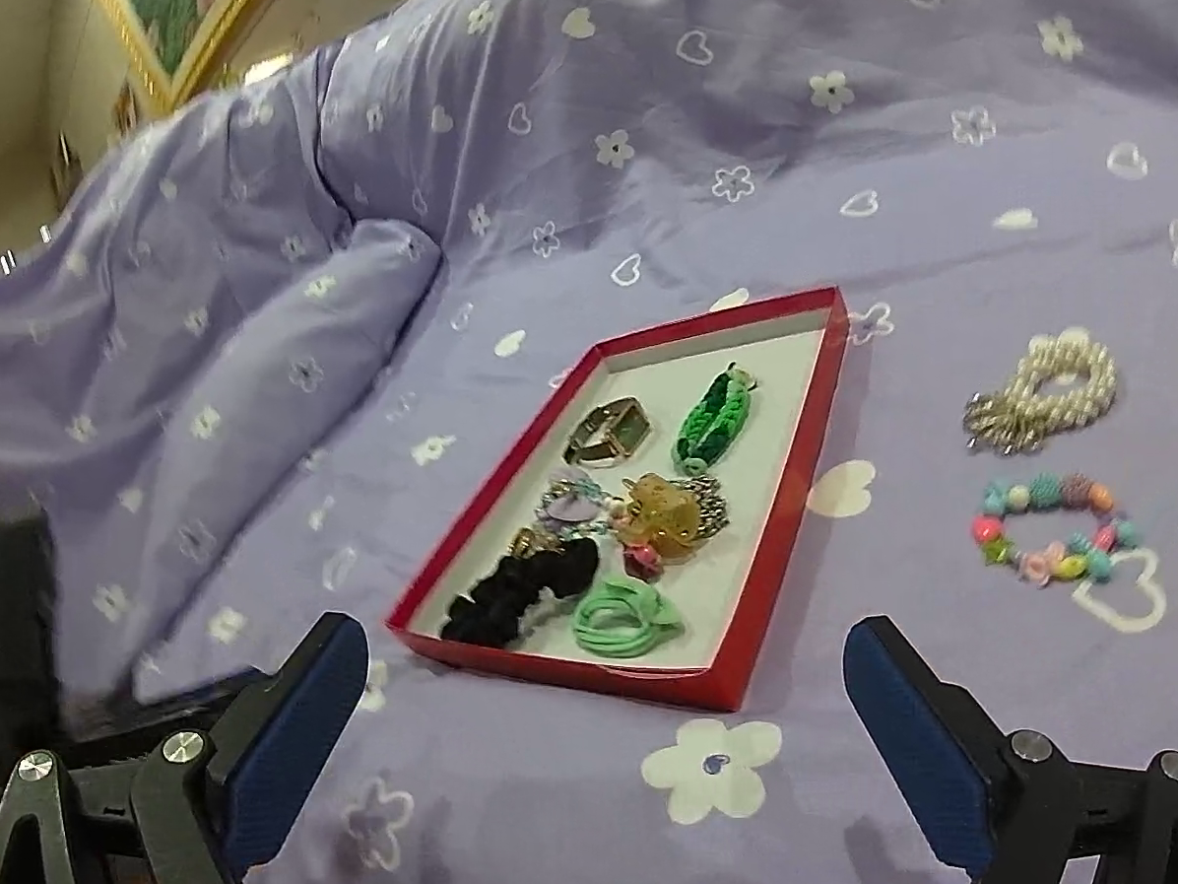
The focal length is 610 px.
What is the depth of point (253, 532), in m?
0.587
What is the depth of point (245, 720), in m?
0.074
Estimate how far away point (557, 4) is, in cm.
54.3
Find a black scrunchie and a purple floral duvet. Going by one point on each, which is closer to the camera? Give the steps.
Black scrunchie: at (487, 617), depth ≈ 29.5 cm
Purple floral duvet: at (1022, 88), depth ≈ 37.4 cm
Compare the depths: 29.5 < 37.4
Closer to the camera: black scrunchie
